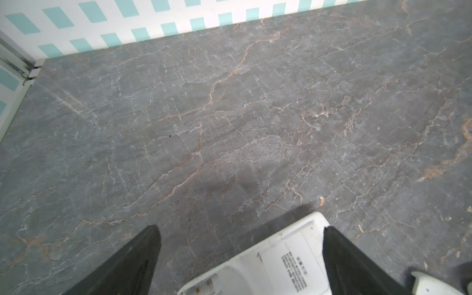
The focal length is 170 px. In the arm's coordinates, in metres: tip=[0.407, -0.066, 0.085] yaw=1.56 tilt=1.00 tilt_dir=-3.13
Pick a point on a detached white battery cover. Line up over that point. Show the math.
Detached white battery cover: pixel (281, 266)
Spot straight below the gripper: (240, 241)
Gap right in the picture ~ 0.033 m
Gap up in the picture ~ -0.018 m
Picture right, in the arm's axes = (cos(yaw), sin(yaw)) = (cos(1.56), sin(1.56)) = (0.011, 1.000)
Picture up, in the arm's axes = (-sin(yaw), cos(yaw)) = (-1.000, 0.011)
Move = gap right * picture right + gap up * picture up = 0.033 * (0.011, 1.000) + (-0.018) * (-1.000, 0.011) = (0.018, 0.033) m
Target = tip + move = (0.407, -0.066) + (0.018, 0.033) = (0.425, -0.033) m
Length of the move = sqrt(0.018**2 + 0.033**2) = 0.038 m
Lined up before the move (within 0.02 m)? 0.038 >= 0.02, so no
